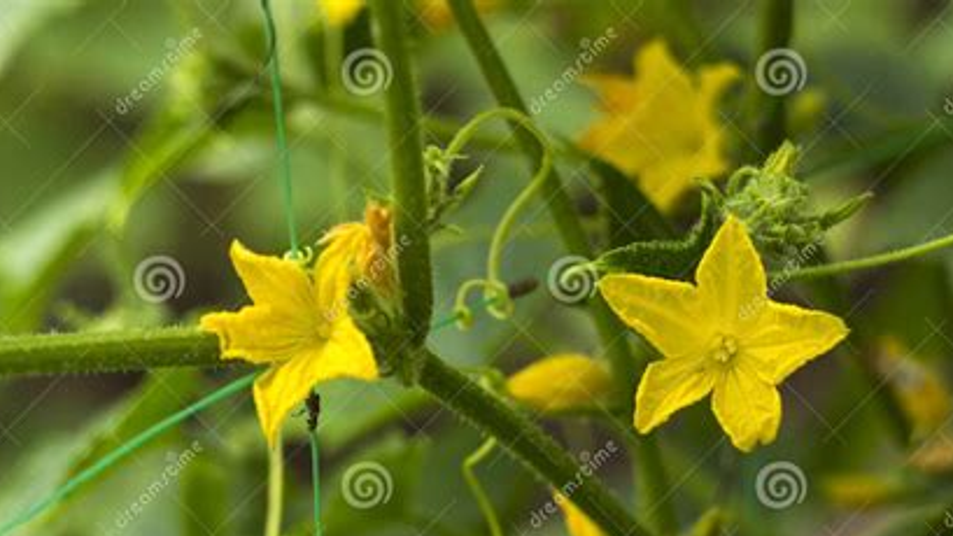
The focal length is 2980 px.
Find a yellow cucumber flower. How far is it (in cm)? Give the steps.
Position in the image: (721, 339)
Endpoints: (604, 278), (788, 374)
Size in the image = sqrt((788 - 604)^2 + (374 - 278)^2) = 208 px
Real size ≈ 3.6 cm
Depth = focal length * real size / size in the image = 2980 * 3.6 / 208 = 51.6 cm
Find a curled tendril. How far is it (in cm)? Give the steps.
Position in the image: (506, 220)
Endpoints: (467, 327), (513, 110)
Size in the image = sqrt((513 - 467)^2 + (327 - 110)^2) = 222 px
Real size ≈ 4.2 cm
Depth = focal length * real size / size in the image = 2980 * 4.2 / 222 = 56.4 cm
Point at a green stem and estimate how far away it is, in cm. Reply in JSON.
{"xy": [576, 490], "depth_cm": 53.7}
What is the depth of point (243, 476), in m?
0.702
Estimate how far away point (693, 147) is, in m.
0.601
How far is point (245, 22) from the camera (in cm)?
67.1
